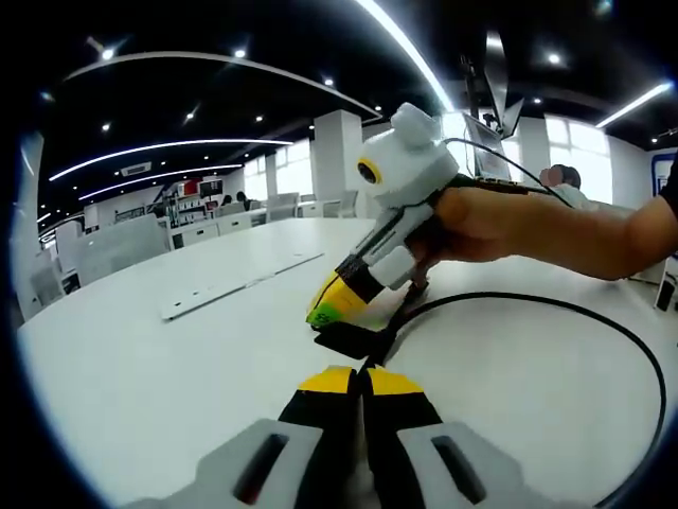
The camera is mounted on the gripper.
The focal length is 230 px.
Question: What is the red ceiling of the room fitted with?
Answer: The ceiling is black, with lights.

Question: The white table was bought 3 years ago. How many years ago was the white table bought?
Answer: 3 years ago

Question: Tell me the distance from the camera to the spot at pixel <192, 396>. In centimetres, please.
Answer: Approx. 10.2 centimeters

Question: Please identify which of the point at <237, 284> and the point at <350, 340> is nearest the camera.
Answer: The point at <350, 340>

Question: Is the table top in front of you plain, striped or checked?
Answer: Plain

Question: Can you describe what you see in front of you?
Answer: A person's hand holds a white hand-held gripper with yellow-tipped fingers over a white table with a black cable on it, in a bright office with a black ceiling.

